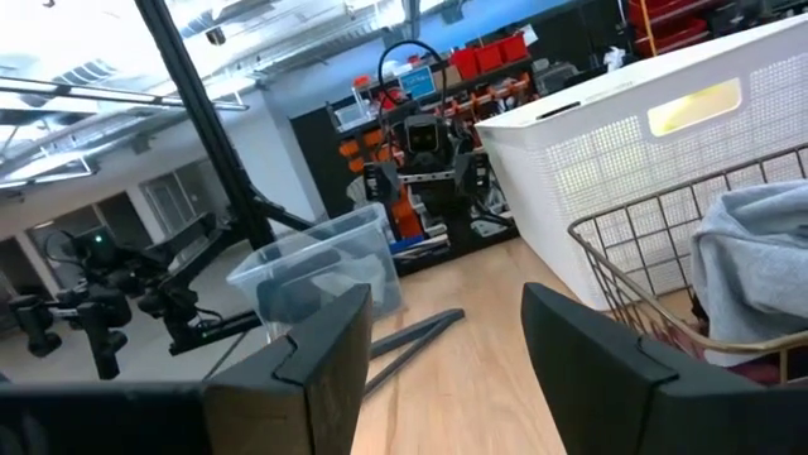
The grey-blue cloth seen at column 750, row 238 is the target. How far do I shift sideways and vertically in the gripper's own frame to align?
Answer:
right by 0.195 meters / down by 0.033 meters
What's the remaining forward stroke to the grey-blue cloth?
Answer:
0.128 meters
